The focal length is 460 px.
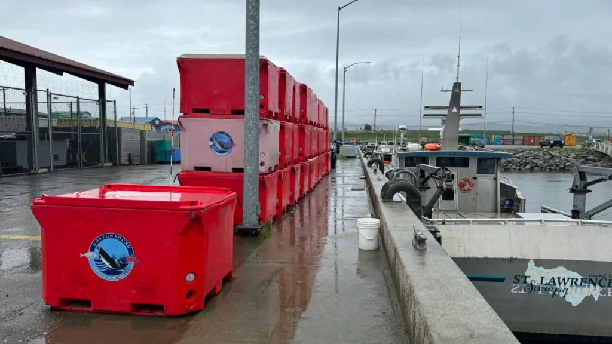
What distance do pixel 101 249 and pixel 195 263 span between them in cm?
89

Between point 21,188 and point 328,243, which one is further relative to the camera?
point 21,188

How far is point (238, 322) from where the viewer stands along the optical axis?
441 cm

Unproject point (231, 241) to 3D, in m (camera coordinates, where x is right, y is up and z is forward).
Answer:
(-0.87, -0.82, 5.45)

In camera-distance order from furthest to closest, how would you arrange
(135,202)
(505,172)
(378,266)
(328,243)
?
(505,172), (328,243), (378,266), (135,202)

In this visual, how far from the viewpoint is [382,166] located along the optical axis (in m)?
19.1

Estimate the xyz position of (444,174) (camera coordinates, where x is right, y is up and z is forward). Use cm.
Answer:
(319, -5, 1066)

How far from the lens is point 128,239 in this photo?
438 cm

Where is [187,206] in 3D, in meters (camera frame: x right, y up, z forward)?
(-1.09, -0.32, 4.31)

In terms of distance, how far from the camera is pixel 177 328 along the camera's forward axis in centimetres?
423

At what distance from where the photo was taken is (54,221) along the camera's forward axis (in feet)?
14.7

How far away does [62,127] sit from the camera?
76.0ft

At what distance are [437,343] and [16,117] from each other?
21755 millimetres

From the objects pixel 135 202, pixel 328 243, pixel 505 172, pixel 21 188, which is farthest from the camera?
pixel 505 172

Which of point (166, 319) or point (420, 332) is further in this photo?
point (166, 319)

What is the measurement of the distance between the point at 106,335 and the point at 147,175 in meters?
15.9

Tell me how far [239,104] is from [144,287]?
4466 millimetres

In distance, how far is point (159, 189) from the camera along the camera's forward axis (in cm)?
533

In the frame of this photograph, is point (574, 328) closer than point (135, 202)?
No

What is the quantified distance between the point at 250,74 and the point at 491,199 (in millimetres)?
11756

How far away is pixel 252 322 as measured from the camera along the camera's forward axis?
441cm

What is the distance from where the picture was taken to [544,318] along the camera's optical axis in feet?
31.8

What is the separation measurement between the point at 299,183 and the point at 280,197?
90.6 inches
